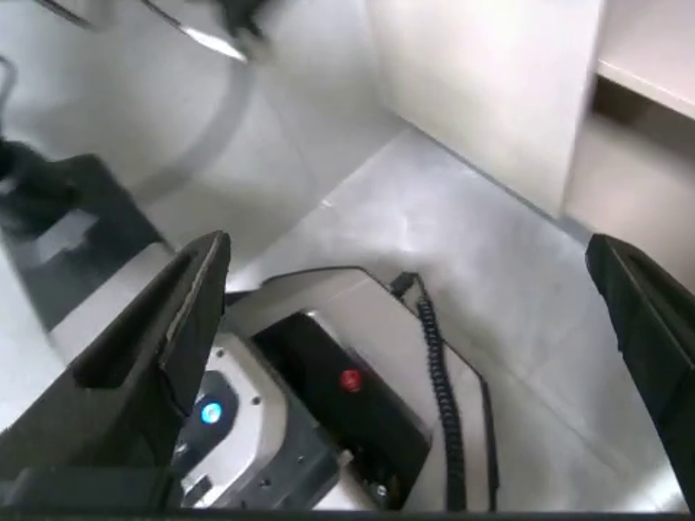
<question>Could you tell me how far apart point [685, 164] and point [168, 32] really are? No need to be exact.</question>
<answer>about 789 millimeters</answer>
<question>Figure out whether point [685, 164] or point [262, 210] is nearer the camera.</question>
<answer>point [685, 164]</answer>
<question>What's the camera depth reading for point [51, 25]? No need to be exact.</question>
<answer>about 565 millimeters</answer>
<question>Which is closest to the camera between point [584, 492] and point [171, 187]?</question>
<answer>point [584, 492]</answer>
<question>Point [168, 32]: more than 370 millimeters from the lens or not?</question>
<answer>yes</answer>
<question>Let me know the depth of point [232, 39]. No need to be exact.</question>
<answer>about 700 millimeters</answer>
<question>Estimate how far point [51, 25] lies from point [584, 492] in the physical scene. No need to be exact.</question>
<answer>about 941 millimeters</answer>
<question>How far are point [262, 210] and point [232, 39] from each other? No need to be exact.</question>
<answer>about 347 millimeters</answer>
